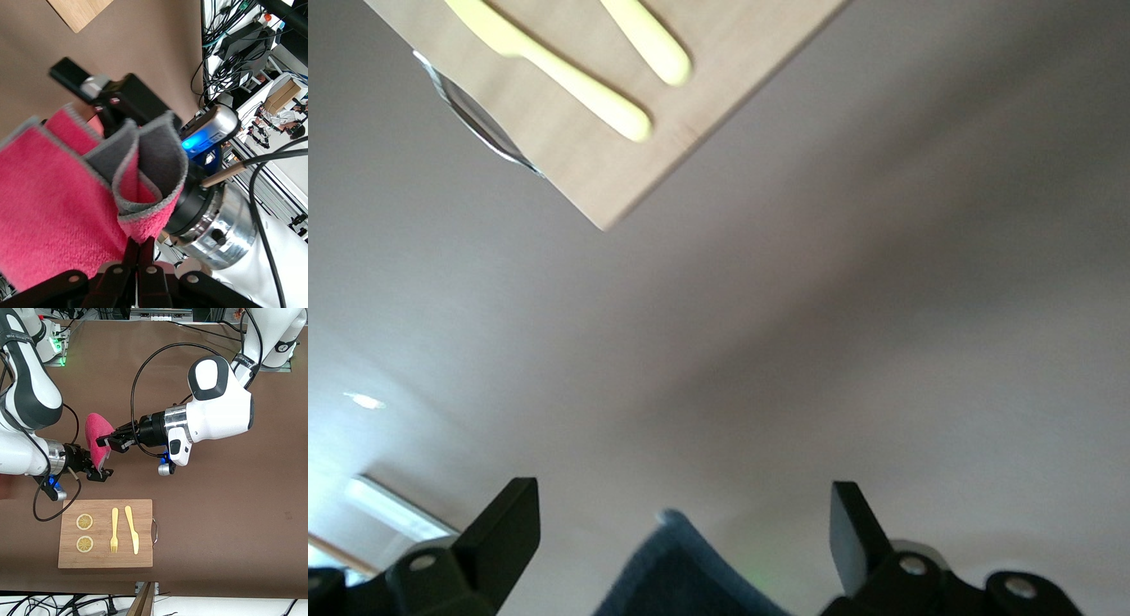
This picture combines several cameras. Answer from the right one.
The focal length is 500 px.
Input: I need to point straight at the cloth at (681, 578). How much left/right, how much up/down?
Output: left 0.2 centimetres, then down 1.9 centimetres
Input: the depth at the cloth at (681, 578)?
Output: about 14.8 centimetres
